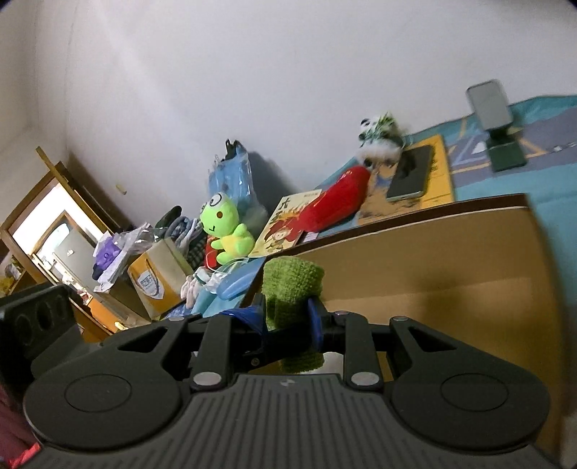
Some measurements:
If I'm looking through this camera, how far away is the point at <76, 231>?
A. 4.947 m B. 2.891 m
=> B
For the point at <122, 205> and the point at <348, 123>, whose distance to the camera is larger?
A. the point at <348, 123> B. the point at <122, 205>
=> B
Any idea how far the point at <348, 123> is from the point at <76, 231>?
A. 2.383 m B. 6.343 m C. 3.888 m
=> C
Of the two, the point at <382, 117> and the point at <74, 271>, which is closest to the camera?
A. the point at <74, 271> B. the point at <382, 117>
=> B
What distance is there between the point at <455, 158> and the point at <312, 111>?
A. 0.612 m B. 0.347 m C. 0.196 m D. 0.111 m
=> B
What's the distance from my viewpoint to the point at <312, 111>?
A. 1.371 m B. 0.905 m C. 2.077 m D. 0.597 m
=> D
